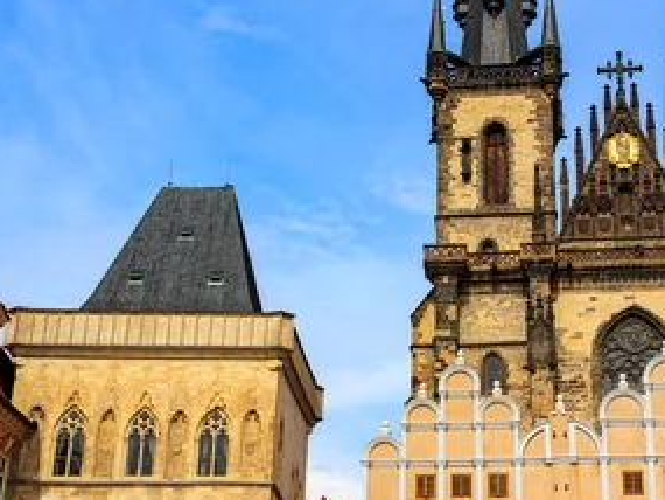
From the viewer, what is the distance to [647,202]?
50.1m

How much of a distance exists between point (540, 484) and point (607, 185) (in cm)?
2299

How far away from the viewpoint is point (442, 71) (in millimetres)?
55221

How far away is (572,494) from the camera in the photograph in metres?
30.1

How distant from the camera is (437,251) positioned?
1966 inches

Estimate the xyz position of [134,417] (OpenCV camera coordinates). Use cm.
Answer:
(-470, 396, 3201)

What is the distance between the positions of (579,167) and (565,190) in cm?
126

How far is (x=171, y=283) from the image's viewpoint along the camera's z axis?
35032 mm

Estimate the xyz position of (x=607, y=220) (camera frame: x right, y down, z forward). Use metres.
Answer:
(10.72, -1.11, 50.10)

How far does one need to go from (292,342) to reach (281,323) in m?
0.68

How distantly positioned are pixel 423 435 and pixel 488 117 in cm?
2559

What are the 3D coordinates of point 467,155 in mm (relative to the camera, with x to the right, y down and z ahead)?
(5614, -3917, 53760)

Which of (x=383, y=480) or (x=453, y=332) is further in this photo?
(x=453, y=332)

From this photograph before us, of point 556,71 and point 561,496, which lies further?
point 556,71

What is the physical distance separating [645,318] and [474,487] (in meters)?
19.0

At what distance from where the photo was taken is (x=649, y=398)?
30.7 metres

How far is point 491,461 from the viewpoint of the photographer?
30634 mm

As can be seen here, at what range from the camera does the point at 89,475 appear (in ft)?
103

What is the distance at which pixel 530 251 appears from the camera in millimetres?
48059

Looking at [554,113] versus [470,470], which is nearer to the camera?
[470,470]

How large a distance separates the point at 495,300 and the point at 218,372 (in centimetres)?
1915
